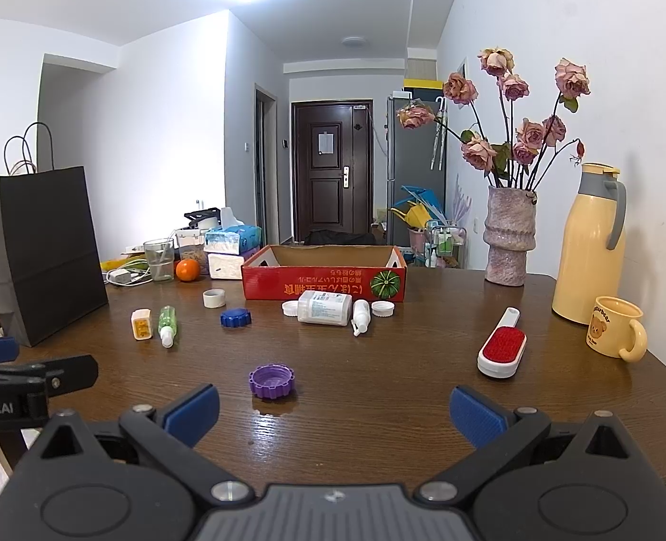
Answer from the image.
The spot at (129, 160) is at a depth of 3.10 m.
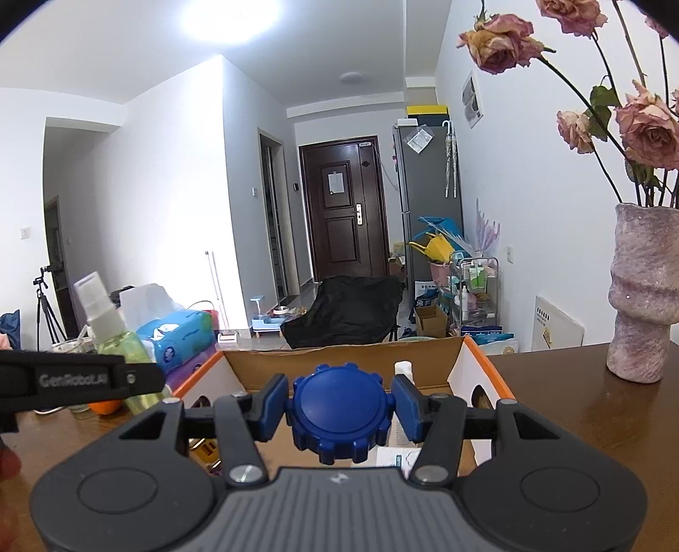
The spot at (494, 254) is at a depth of 1.84 m.
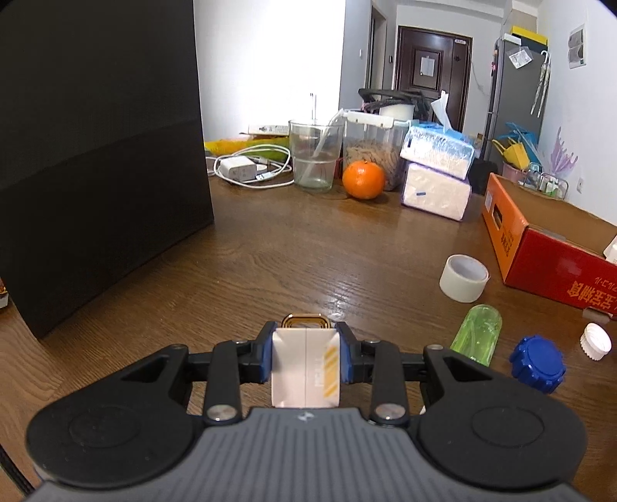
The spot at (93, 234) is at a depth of 0.21 m.
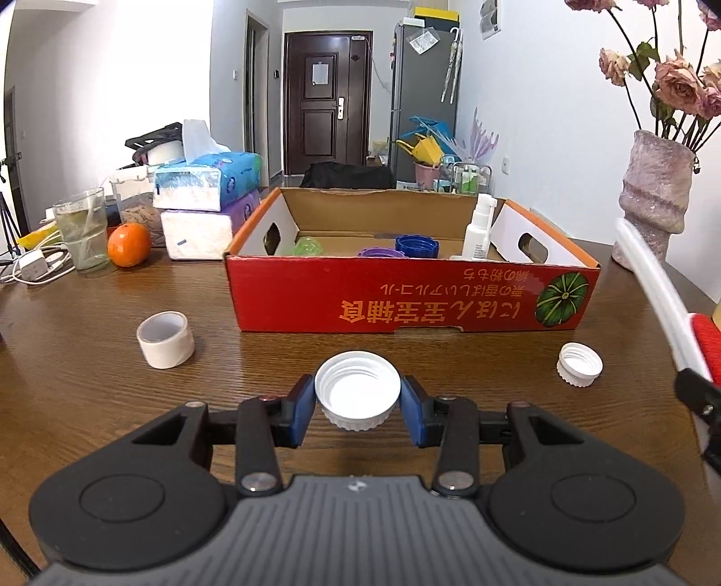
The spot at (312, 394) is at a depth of 0.13 m.
